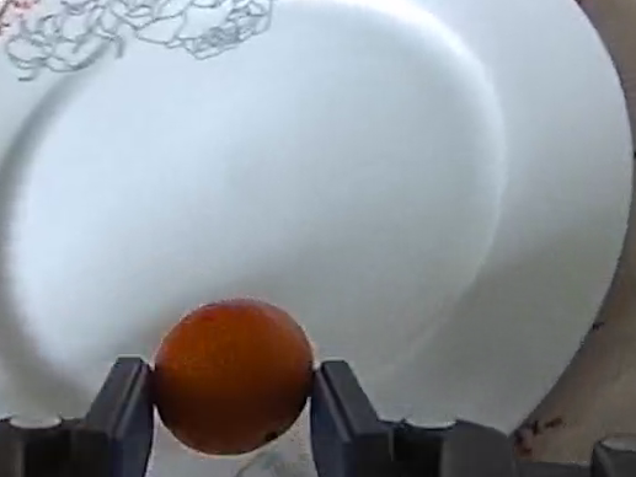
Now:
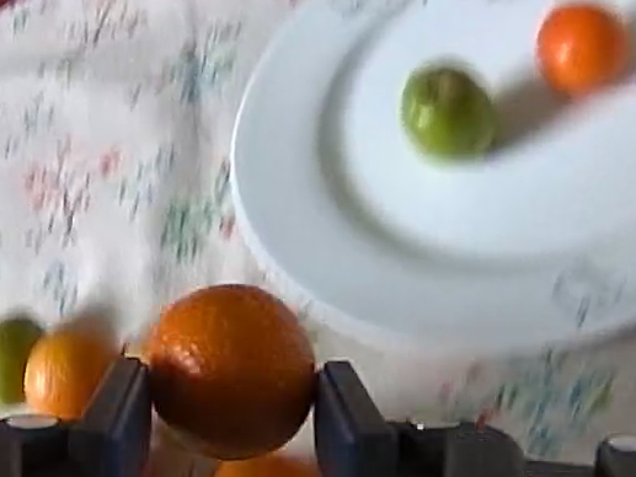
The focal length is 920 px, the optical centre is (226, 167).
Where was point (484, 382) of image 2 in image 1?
out of view
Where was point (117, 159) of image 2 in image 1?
out of view
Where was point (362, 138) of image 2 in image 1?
[29, 244]
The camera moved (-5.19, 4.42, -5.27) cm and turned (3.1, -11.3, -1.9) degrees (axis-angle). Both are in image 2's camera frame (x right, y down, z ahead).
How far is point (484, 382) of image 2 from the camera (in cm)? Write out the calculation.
In image 1: out of view, so can't triangulate
Depth by eye ≈ 23.2 cm
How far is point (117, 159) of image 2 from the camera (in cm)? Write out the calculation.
In image 1: out of view, so can't triangulate
Depth by eye ≈ 37.0 cm
